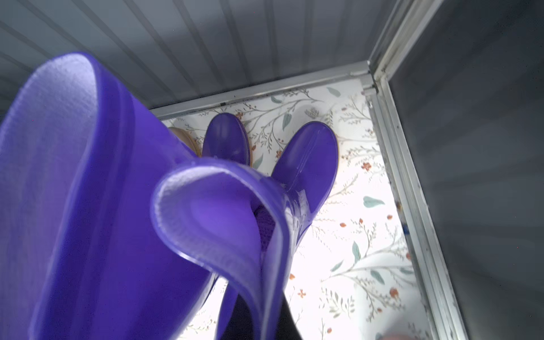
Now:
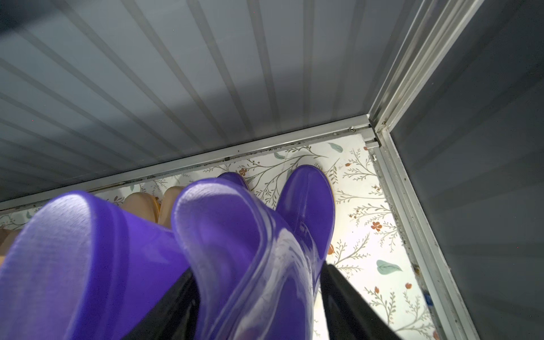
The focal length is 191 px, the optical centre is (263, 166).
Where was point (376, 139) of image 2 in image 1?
[374, 86]
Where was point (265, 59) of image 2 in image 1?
out of view
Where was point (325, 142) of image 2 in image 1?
[324, 87]
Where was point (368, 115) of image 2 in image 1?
[368, 61]
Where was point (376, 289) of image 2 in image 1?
[360, 220]
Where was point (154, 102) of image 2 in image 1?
[146, 29]
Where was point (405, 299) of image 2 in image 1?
[385, 228]
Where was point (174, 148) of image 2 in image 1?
[168, 90]
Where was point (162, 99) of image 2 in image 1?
[155, 25]
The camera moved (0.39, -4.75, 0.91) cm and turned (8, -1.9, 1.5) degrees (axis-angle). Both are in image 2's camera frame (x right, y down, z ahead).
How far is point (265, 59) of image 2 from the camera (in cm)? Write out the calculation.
In image 1: out of view, so can't triangulate
Depth ≈ 24.9 cm
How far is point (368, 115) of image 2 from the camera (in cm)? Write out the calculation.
In image 1: (368, 61)
Lens distortion: small, but non-square pixels can throw off triangulation
Depth ≈ 38.1 cm
